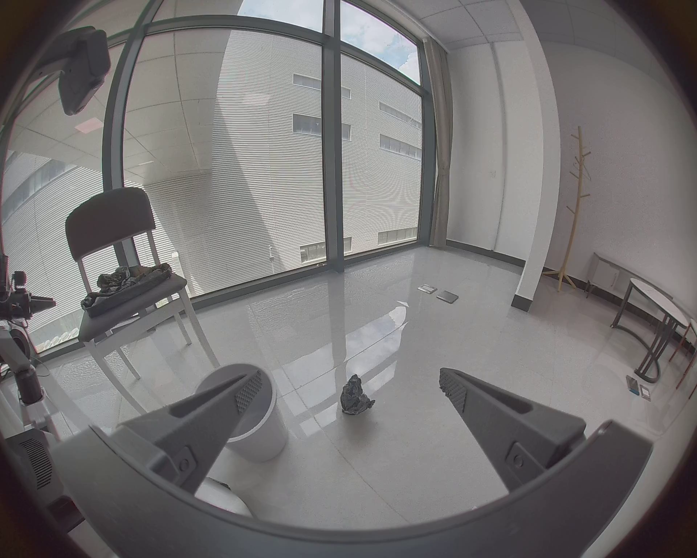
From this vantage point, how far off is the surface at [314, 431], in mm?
480 mm
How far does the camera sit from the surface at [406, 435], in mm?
455 mm
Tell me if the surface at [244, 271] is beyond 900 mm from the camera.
yep
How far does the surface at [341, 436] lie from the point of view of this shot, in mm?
466 mm
